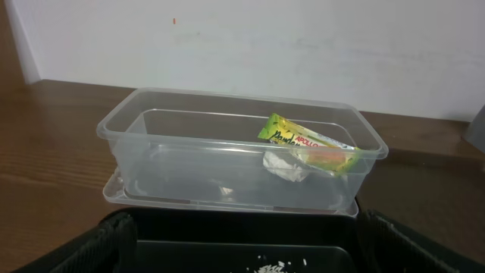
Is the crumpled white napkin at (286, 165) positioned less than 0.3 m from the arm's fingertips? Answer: yes
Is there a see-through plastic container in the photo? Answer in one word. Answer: Yes
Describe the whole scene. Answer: A clear plastic container sits on a dark brown wooden surface, with a yellow and green packet and something white and crumpled inside it. A pale wall is behind it. In front there is a dark area with some small white specks, and dark gripper parts show at the lower corners.
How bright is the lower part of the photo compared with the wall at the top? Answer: The lower part is much darker than the pale wall at the top.
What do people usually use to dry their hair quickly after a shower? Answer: A hair dryer
